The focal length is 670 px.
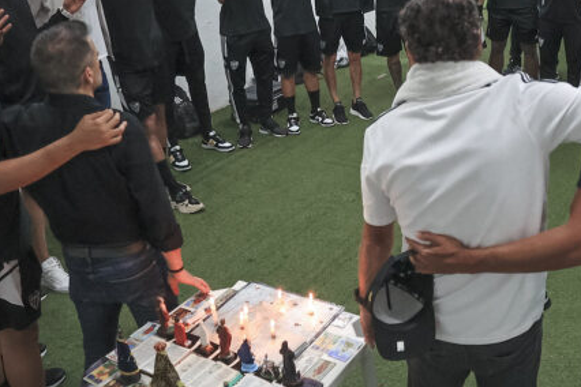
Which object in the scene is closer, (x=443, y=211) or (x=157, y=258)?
(x=443, y=211)

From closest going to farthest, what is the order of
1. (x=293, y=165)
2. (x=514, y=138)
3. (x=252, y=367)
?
(x=514, y=138) < (x=252, y=367) < (x=293, y=165)

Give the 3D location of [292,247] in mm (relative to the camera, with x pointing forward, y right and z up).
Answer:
(4360, 36, -350)

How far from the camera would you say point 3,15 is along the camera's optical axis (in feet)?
10.5

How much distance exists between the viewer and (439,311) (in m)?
1.71

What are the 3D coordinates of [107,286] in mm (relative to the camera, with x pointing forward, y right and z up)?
(2420, -603, -323)

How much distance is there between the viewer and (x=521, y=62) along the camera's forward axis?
6.78 meters

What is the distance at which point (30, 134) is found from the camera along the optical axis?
2239mm

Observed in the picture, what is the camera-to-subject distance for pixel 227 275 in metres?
4.13

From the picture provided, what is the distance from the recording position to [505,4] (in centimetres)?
611

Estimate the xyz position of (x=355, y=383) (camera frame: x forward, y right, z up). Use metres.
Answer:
(3.08, 0.31, -0.89)

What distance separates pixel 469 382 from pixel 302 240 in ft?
5.49

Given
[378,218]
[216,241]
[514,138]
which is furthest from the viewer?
[216,241]

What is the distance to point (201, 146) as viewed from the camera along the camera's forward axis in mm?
6300

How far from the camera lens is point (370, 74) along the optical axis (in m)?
8.25

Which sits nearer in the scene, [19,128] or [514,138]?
[514,138]

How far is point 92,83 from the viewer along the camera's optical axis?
2.21 meters

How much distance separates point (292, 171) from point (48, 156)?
11.3 ft

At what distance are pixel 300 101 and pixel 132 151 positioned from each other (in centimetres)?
530

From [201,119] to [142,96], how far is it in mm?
934

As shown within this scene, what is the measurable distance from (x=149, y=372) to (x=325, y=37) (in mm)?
5066

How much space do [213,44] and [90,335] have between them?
197 inches

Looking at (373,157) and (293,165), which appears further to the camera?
(293,165)
